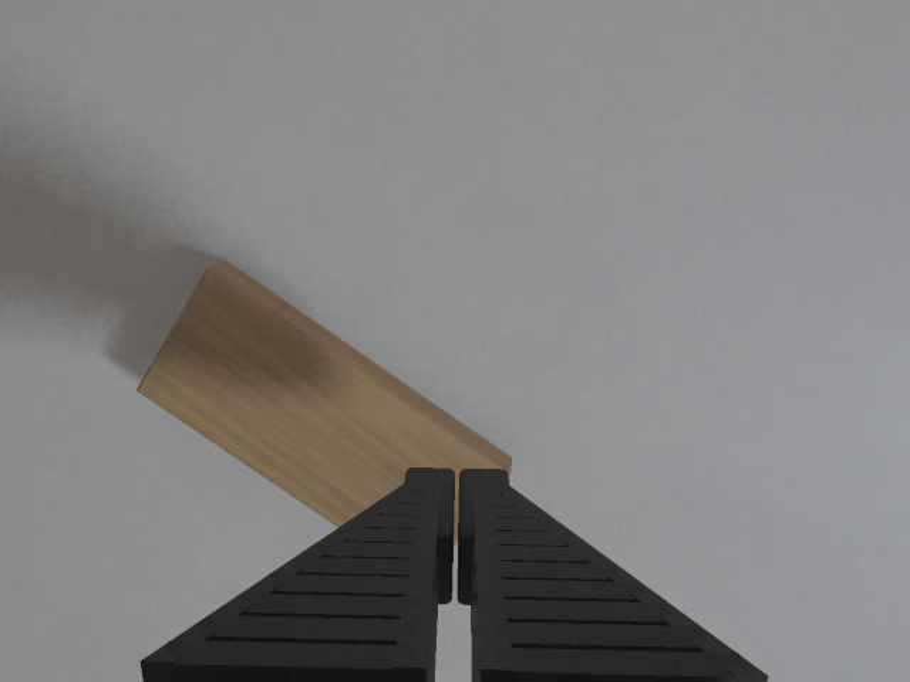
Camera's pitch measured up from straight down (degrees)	15 deg
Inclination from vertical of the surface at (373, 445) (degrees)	90 deg
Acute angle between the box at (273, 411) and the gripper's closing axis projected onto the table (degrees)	33 deg
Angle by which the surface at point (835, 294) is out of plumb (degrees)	90 deg
